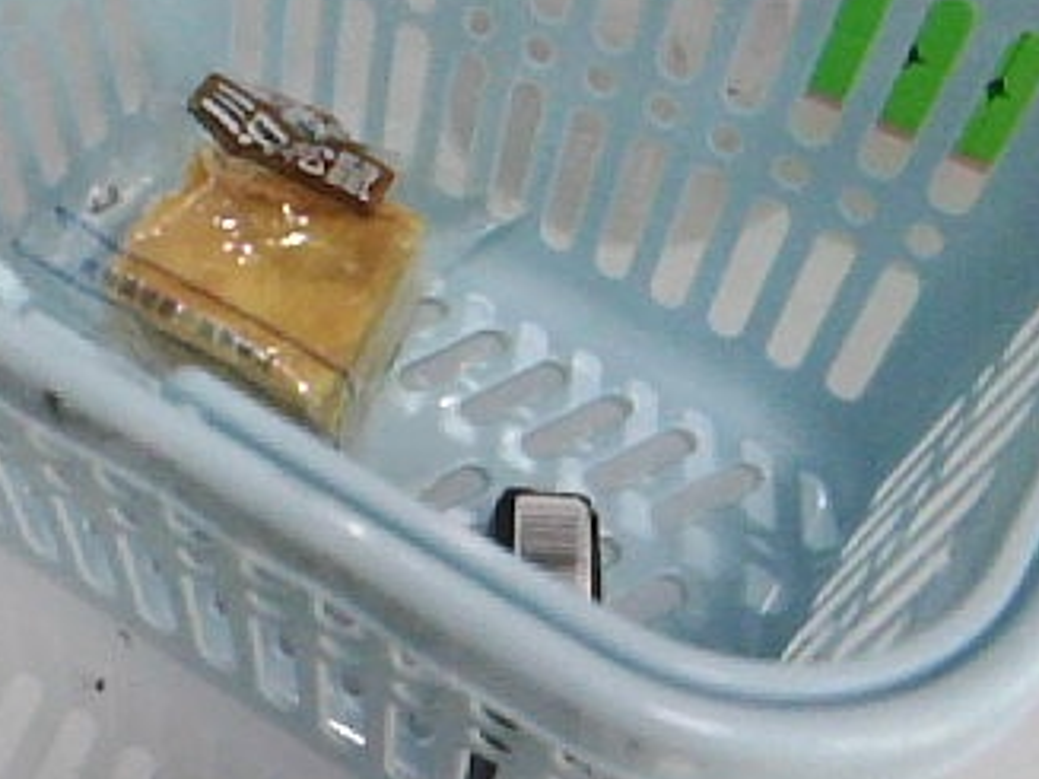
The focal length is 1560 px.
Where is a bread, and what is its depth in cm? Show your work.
Pixel: (258, 265)
Endpoints: (167, 195), (398, 310)
Size in the image = √((398 − 167)² + (310 − 195)²) = 258 px
True size ≈ 7.3 cm
Depth = focal length × true size ÷ size in the image = 1560 × 7.3 ÷ 258 = 44.1 cm
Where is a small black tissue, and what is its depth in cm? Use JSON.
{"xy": [551, 535], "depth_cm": 38.3}
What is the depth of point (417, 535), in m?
0.240
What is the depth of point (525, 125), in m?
0.445
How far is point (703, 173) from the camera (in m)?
0.428
